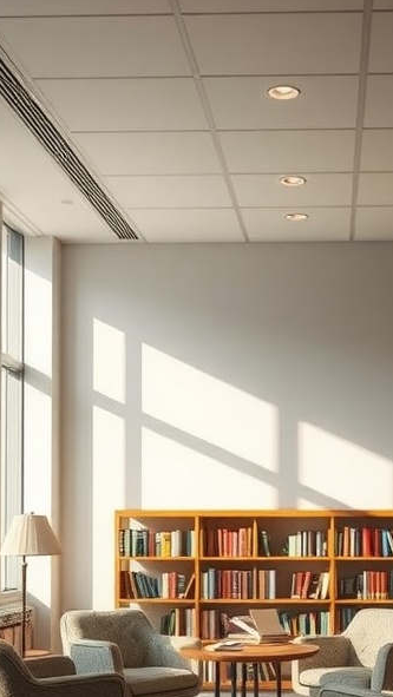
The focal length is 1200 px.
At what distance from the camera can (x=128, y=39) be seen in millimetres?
6251

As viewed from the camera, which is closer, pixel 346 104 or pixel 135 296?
pixel 346 104

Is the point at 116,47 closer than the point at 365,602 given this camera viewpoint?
Yes

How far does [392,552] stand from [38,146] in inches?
177

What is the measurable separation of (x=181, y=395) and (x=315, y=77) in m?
4.46

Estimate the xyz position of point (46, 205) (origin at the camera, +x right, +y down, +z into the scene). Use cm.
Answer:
(-119, -113, 967)

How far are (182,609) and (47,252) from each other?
10.9ft

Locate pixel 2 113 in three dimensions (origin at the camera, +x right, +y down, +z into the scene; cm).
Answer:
(-118, -143, 749)

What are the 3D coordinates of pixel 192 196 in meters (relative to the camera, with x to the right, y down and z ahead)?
(-0.03, -1.16, 9.28)

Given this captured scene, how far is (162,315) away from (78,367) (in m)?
0.88

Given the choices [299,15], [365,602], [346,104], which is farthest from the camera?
[365,602]

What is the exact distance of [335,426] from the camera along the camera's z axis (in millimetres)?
10518

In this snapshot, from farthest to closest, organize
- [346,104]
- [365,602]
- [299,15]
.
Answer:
[365,602], [346,104], [299,15]

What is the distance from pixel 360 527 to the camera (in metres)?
10.3

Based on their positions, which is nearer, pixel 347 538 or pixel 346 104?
pixel 346 104

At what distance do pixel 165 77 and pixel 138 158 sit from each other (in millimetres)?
1611

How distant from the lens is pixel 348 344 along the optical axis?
34.8 ft

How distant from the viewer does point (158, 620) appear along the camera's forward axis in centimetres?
1023

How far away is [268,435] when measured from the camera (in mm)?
10574

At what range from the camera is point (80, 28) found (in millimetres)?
6123

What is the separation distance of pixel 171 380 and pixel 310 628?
8.19ft

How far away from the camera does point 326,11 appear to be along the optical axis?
5.87 meters

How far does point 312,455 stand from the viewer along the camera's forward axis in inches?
413
